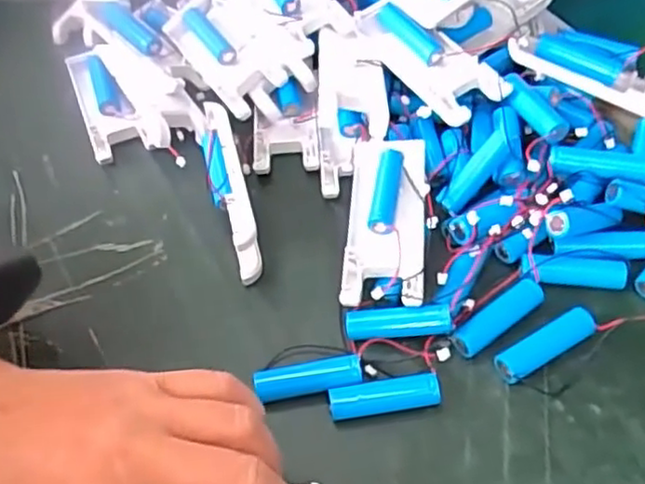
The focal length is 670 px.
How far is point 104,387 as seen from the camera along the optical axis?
25.3 centimetres

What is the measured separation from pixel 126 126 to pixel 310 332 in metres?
0.186

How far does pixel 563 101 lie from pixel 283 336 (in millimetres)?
211

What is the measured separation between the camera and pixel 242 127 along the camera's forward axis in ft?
1.346

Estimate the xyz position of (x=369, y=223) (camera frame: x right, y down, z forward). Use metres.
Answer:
(0.024, -0.009, 0.347)

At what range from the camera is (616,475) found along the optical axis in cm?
29.2

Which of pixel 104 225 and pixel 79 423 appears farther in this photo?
pixel 104 225

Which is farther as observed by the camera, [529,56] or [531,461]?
[529,56]

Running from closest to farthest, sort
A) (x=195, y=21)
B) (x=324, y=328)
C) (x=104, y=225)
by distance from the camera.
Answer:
(x=324, y=328) < (x=104, y=225) < (x=195, y=21)

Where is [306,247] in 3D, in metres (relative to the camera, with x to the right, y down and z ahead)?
(-0.009, 0.003, 0.368)

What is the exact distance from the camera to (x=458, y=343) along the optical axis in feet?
1.058

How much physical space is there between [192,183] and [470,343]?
0.187 m

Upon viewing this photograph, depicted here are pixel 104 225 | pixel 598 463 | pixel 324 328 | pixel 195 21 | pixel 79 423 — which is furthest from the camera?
pixel 195 21

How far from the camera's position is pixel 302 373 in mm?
314

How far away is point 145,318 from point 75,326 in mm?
36

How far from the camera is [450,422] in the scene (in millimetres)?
309

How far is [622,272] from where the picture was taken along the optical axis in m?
0.339

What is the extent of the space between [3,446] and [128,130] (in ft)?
0.781

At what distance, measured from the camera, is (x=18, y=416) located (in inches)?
9.33

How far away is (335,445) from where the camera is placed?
1.002 ft

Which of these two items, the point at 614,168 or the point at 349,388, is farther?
the point at 614,168

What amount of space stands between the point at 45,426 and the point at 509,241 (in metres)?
0.235

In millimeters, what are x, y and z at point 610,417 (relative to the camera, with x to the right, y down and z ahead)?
(130, 79, 308)
